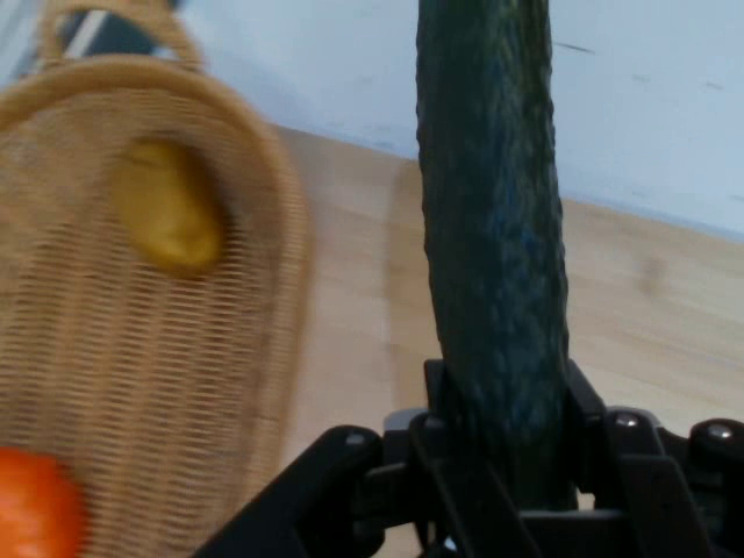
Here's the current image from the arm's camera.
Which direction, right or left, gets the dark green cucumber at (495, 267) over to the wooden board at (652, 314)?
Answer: right
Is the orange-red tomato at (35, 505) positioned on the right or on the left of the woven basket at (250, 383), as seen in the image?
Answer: left
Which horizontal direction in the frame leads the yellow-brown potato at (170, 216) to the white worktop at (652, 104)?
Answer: right
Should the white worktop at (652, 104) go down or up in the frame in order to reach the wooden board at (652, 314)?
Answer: down
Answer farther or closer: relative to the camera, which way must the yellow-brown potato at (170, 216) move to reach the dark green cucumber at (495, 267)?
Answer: closer
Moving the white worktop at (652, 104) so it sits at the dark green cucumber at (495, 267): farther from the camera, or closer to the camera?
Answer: closer
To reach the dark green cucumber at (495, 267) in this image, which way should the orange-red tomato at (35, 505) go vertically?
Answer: up
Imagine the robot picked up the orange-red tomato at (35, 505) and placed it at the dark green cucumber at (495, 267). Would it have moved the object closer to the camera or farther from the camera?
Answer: closer
